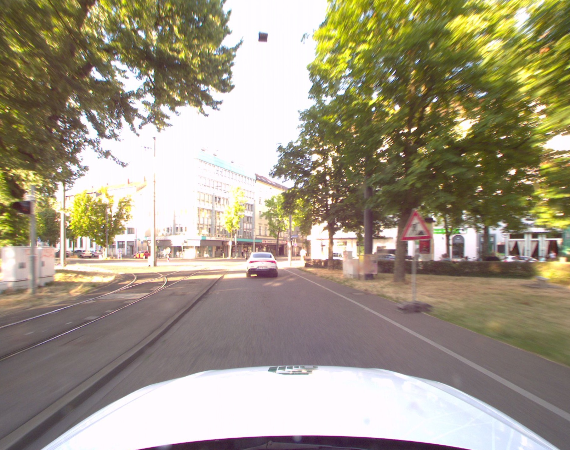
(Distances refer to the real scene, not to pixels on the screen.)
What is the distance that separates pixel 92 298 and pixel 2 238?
6.69 metres

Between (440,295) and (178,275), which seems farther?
(178,275)

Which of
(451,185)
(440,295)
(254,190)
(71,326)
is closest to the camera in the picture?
(71,326)

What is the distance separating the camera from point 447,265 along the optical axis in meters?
16.0

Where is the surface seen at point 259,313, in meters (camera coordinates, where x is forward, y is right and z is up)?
(7.26, -0.62, -2.13)

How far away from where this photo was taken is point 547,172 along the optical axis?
8.94m

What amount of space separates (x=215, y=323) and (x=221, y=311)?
4.05 feet

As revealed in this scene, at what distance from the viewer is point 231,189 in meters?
59.1

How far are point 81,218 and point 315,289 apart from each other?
47.7m

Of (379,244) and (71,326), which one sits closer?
(71,326)

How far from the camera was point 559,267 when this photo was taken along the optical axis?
39.0ft

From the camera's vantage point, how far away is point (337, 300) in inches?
354

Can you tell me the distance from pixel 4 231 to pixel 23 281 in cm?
393

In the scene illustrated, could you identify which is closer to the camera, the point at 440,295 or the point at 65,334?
the point at 65,334

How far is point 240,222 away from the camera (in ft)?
225

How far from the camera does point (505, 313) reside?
6.24 meters

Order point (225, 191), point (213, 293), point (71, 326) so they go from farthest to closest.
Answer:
1. point (225, 191)
2. point (213, 293)
3. point (71, 326)

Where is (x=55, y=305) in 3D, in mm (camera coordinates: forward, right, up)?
(8161, -6173, -2143)

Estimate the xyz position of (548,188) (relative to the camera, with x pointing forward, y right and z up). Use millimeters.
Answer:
(8644, 7457, 1008)

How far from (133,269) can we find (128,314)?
18.1 m

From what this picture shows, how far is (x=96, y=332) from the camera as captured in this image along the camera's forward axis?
5497 millimetres

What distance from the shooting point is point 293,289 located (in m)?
11.8

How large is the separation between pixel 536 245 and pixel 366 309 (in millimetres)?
35615
